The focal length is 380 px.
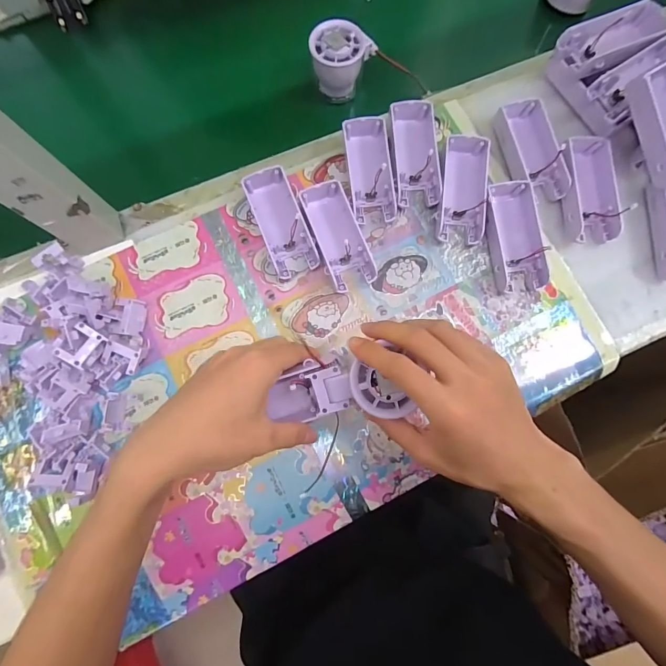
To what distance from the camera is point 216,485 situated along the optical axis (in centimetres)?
34.7

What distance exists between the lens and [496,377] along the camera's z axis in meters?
0.247

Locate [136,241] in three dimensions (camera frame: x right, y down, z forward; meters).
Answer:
(-0.201, -0.093, 0.383)

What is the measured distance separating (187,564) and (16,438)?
0.652 feet

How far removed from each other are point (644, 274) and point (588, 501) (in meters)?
0.274

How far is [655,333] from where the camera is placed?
15.00 inches

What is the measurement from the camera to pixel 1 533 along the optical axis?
336 mm

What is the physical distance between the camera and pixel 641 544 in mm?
243

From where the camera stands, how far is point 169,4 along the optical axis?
1.683 ft

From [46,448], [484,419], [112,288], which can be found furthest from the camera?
[112,288]

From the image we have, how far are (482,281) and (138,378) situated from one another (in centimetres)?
35.4

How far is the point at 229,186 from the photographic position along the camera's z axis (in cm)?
40.4

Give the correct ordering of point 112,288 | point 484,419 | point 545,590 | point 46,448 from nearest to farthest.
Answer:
point 484,419, point 46,448, point 112,288, point 545,590

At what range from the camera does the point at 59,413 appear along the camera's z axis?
0.340 m

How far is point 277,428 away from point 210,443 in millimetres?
50

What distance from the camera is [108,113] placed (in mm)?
555

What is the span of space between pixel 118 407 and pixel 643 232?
560 millimetres

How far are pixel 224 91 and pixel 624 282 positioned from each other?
0.606 m

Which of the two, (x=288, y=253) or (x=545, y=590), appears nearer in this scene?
(x=288, y=253)

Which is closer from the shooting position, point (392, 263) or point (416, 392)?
point (416, 392)

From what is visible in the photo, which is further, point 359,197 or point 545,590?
point 545,590

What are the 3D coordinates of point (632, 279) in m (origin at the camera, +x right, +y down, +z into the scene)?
(0.311, -0.055, 0.391)

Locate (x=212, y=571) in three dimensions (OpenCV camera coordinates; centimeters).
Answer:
(-10.9, 21.6, 34.1)
